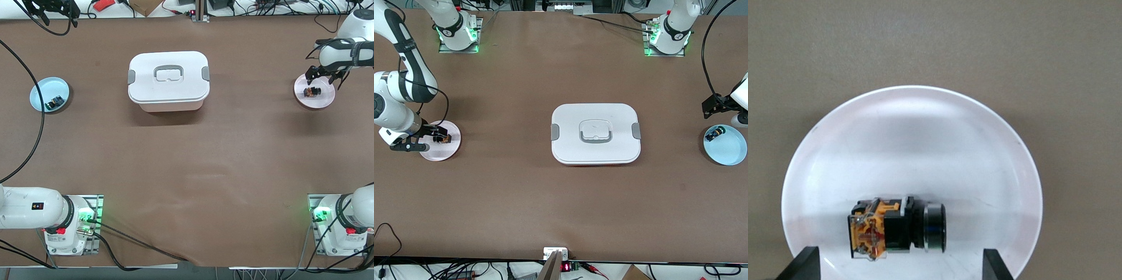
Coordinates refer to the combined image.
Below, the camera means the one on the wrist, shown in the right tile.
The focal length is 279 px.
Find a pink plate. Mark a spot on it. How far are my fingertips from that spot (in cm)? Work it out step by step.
Where the fingertips would meet: at (903, 255), depth ~ 16.4 cm
Pink plate: at (906, 124), depth ~ 19.8 cm
Ahead = object depth - fingertip depth = 19.8 - 16.4 = 3.4 cm
Right of the fingertips ~ 0.0 cm
Down from the fingertips ~ -8.1 cm
Distance = sqrt(ahead**2 + right**2 + down**2) = sqrt(3.4**2 + 0.0**2 + (-8.1)**2) = 8.8 cm
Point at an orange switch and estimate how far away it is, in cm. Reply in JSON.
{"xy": [895, 227], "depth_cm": 18.7}
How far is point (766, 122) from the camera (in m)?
0.20
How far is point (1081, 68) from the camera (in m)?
0.20
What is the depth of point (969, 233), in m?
0.22
